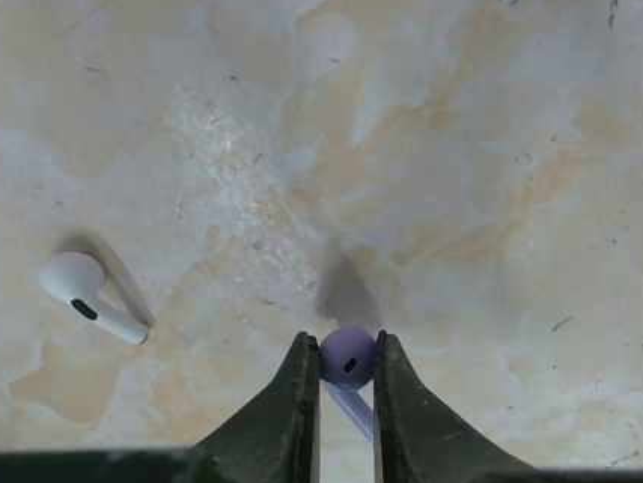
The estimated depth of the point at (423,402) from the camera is 3.8 inches.
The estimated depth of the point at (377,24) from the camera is 4.8 inches.
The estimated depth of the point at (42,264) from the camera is 6.5 inches.
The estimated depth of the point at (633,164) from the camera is 4.9 inches.
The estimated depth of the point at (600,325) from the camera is 5.7 inches.
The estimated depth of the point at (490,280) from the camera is 5.7 inches.
